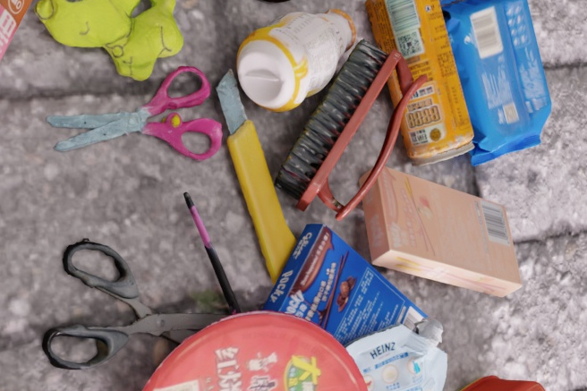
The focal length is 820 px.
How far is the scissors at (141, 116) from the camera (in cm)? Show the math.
Edge pixels: (48, 123), (207, 78)
True size across the view ≈ 11.9 cm
Apparent size = sqrt((207 - 48)^2 + (123 - 78)^2) = 165 px
Distance from the camera = focal length * true size / apparent size = 820 * 11.9 / 165 = 59.1 cm
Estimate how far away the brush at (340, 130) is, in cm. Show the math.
Edge pixels: (395, 50), (301, 210)
True size across the view ≈ 14.7 cm
Apparent size = sqrt((395 - 301)^2 + (210 - 50)^2) = 186 px
Distance from the camera = focal length * true size / apparent size = 820 * 14.7 / 186 = 64.8 cm
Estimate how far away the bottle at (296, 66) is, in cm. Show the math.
Edge pixels: (240, 87), (355, 28)
True size across the view ≈ 10.0 cm
Apparent size = sqrt((355 - 240)^2 + (87 - 28)^2) = 129 px
Distance from the camera = focal length * true size / apparent size = 820 * 10.0 / 129 = 63.6 cm
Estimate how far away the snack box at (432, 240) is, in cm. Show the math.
Edge pixels: (362, 208), (515, 250)
True size across the view ≈ 13.7 cm
Apparent size = sqrt((515 - 362)^2 + (250 - 208)^2) = 159 px
Distance from the camera = focal length * true size / apparent size = 820 * 13.7 / 159 = 70.7 cm
